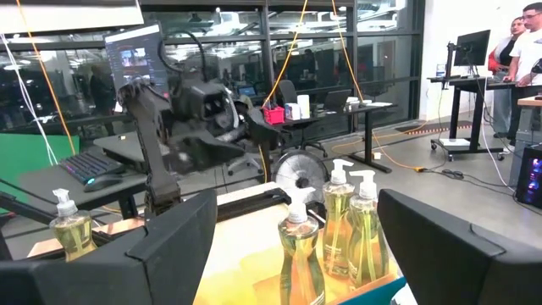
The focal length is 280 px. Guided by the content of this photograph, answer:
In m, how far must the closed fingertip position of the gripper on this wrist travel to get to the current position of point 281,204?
0.82

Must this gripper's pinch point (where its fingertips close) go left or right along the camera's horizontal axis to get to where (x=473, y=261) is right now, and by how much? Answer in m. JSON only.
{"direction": "right", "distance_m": 0.035}

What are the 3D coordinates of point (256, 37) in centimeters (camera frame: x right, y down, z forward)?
(-26.0, -162.6, 385.8)

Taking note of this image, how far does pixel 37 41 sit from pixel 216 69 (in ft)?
6.64

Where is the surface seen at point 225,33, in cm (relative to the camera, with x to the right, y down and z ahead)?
(-67.0, -163.7, 374.0)

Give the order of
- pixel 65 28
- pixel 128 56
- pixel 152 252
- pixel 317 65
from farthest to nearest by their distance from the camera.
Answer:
1. pixel 317 65
2. pixel 65 28
3. pixel 128 56
4. pixel 152 252

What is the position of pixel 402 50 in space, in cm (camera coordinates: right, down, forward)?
(237.2, -190.0, 504.4)

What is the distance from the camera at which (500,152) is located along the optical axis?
3545mm

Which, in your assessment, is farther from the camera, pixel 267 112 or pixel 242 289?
pixel 267 112

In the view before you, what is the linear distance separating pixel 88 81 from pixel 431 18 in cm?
554.4

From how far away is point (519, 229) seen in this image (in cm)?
210.9

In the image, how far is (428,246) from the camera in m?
0.08

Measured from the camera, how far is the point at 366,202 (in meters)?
0.46

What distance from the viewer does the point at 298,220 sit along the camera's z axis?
0.41 meters

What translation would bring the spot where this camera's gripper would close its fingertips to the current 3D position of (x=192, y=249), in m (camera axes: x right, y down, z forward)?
(-0.035, 0.010, -0.028)

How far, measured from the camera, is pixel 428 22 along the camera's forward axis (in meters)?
4.91

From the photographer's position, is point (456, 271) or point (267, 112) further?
point (267, 112)

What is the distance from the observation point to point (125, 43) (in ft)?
4.20

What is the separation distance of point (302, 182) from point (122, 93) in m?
1.99

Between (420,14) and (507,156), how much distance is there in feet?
9.80

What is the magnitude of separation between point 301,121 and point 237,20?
199.9cm

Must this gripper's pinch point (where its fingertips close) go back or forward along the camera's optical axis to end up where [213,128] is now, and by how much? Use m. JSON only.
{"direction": "forward", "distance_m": 0.319}

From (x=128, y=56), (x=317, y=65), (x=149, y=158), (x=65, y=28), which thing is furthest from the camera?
(x=317, y=65)

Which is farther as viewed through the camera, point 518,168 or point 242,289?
point 518,168

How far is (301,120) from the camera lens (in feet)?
8.90

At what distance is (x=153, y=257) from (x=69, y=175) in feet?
4.53

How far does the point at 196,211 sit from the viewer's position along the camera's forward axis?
0.08 meters
